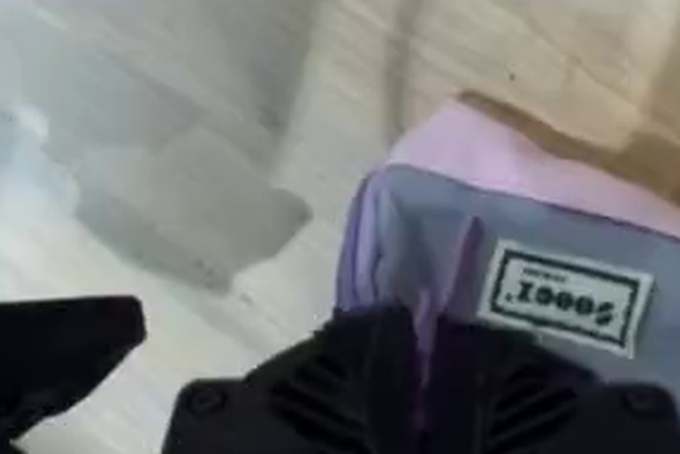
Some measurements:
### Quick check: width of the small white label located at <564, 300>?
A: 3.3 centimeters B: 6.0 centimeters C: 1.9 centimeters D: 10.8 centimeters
C: 1.9 centimeters

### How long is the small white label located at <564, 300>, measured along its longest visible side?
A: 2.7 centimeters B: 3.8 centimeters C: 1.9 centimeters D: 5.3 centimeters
B: 3.8 centimeters

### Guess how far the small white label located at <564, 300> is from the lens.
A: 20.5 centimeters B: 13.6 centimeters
A: 20.5 centimeters

